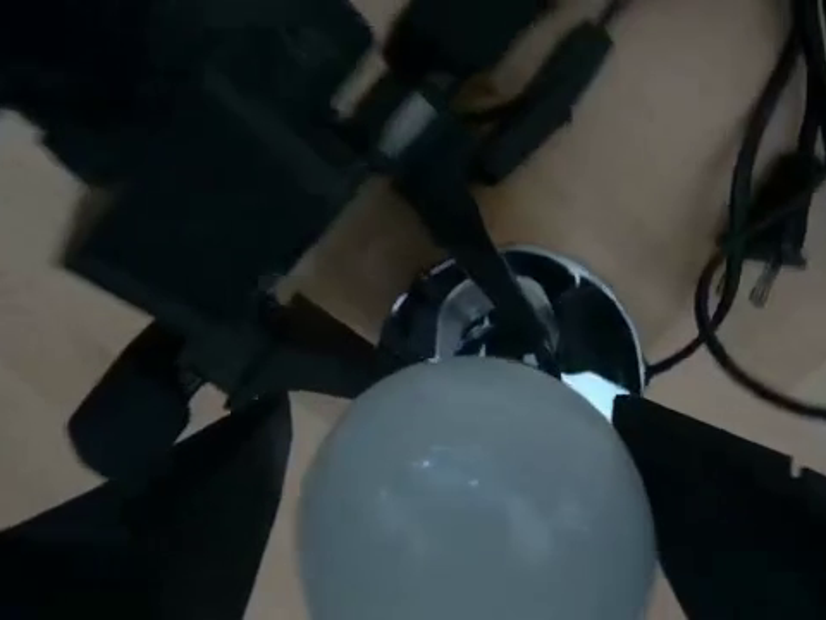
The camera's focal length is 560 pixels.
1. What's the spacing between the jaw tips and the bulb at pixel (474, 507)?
28 mm
